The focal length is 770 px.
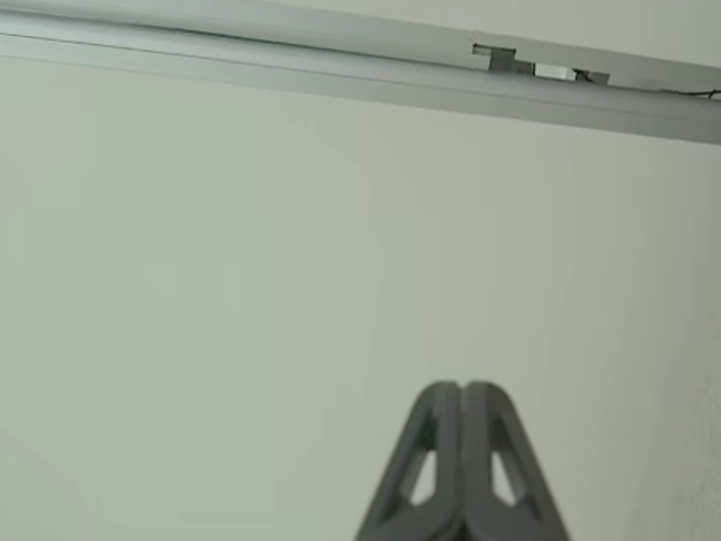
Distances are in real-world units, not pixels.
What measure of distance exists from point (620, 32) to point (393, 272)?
30.3 centimetres

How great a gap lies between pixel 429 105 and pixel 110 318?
0.412m

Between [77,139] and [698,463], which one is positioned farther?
[77,139]

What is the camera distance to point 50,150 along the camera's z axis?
0.765 m

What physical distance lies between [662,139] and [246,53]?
36.7cm

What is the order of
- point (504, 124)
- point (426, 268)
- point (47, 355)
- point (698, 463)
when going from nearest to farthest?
1. point (698, 463)
2. point (504, 124)
3. point (426, 268)
4. point (47, 355)

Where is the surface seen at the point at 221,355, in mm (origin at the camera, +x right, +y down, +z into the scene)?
(-148, 92, 856)

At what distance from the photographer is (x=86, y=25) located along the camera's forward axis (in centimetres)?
70.9

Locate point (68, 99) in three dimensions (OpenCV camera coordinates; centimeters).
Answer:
(-25.3, -14.9, 73.8)

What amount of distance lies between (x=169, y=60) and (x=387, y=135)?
192mm

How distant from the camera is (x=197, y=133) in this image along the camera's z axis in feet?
2.408

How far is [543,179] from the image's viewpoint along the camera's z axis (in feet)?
2.298

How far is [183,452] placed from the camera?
0.939 metres

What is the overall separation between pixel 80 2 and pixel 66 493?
604 millimetres

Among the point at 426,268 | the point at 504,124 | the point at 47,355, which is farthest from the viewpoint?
the point at 47,355

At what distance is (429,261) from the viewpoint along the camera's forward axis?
76.0 cm

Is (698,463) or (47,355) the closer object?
(698,463)

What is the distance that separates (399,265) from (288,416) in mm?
243

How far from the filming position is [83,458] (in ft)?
3.168

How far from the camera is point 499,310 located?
77.5 centimetres

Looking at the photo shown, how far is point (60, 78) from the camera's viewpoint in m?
0.730

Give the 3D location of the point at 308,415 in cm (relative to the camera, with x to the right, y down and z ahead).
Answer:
(-5.8, 16.4, 88.1)

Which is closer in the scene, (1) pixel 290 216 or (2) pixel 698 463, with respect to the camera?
(2) pixel 698 463
